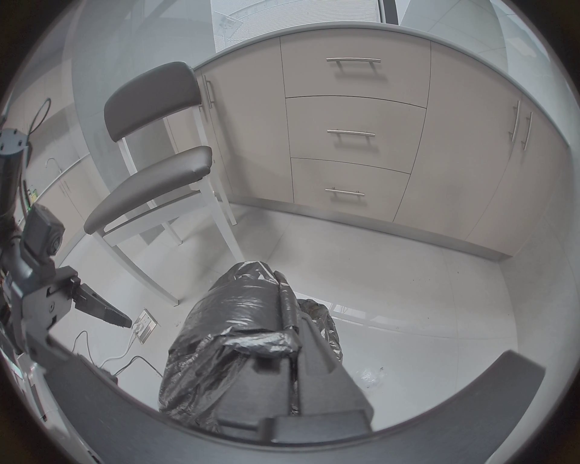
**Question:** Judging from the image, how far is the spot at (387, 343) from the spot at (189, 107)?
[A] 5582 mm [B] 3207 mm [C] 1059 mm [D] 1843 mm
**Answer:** [C]

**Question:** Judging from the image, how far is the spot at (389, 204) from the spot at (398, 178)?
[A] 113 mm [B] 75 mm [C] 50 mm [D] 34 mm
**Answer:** [A]

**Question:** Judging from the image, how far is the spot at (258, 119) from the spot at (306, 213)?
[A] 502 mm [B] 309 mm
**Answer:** [A]

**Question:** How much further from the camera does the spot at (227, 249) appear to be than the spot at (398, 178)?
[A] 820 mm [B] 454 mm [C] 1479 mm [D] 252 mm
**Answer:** [D]

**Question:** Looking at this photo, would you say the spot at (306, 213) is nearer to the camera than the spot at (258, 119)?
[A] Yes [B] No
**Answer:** [B]

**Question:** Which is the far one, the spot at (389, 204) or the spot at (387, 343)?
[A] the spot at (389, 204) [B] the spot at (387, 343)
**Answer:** [A]

